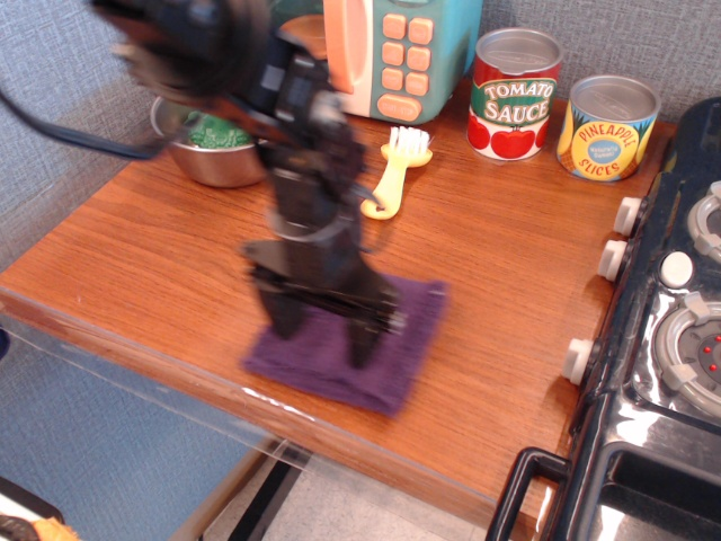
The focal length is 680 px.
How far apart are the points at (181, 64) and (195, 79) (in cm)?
0.7
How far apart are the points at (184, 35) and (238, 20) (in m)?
0.023
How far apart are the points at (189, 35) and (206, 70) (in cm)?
1.6
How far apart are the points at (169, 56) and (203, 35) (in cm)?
2.1
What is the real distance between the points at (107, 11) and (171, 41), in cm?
2.0
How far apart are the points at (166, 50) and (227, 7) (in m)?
0.025
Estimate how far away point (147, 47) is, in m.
0.231
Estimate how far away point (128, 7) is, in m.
0.201
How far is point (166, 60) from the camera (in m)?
0.231
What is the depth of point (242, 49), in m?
0.227
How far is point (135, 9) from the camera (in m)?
0.200
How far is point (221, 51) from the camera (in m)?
0.225
